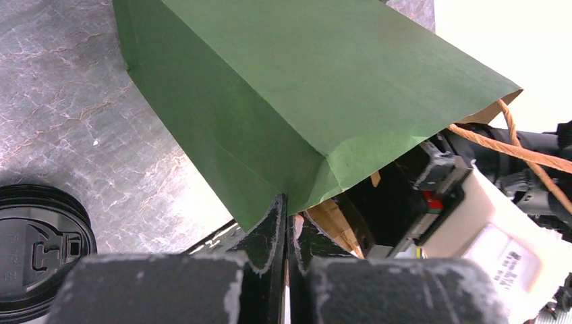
Of the spot at 303,225 and the spot at 223,111, the one with the larger depth is the spot at 223,111.
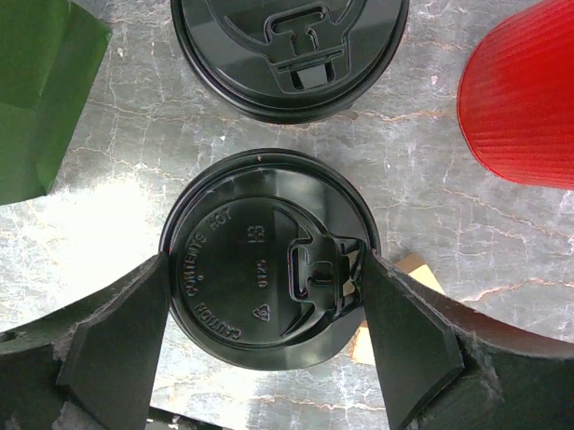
Of the spot at 512,212 and the spot at 353,20, the one with the larger depth is the spot at 512,212.
